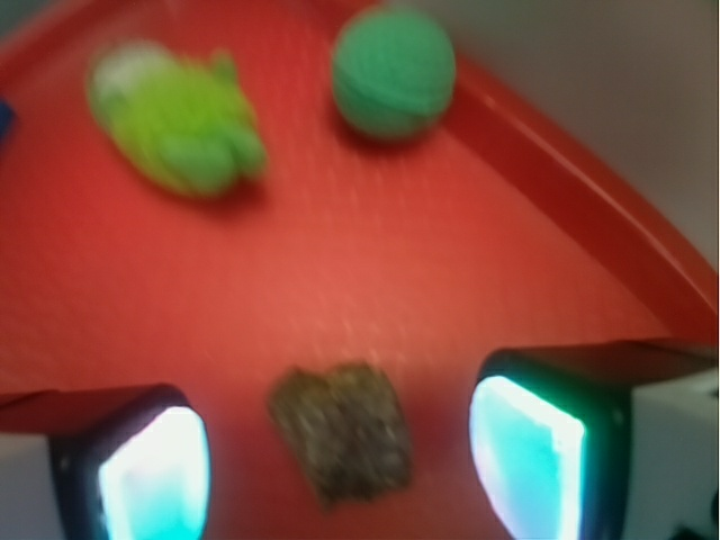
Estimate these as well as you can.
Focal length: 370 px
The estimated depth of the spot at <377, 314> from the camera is 4.8 inches.
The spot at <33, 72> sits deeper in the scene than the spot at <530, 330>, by 1.1 inches.
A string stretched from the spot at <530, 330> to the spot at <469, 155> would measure 2.6 inches.
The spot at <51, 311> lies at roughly 4.7 inches from the camera.
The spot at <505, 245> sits 5.1 inches from the camera.
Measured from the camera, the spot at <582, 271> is 4.9 inches away.
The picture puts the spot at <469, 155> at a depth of 5.5 inches.
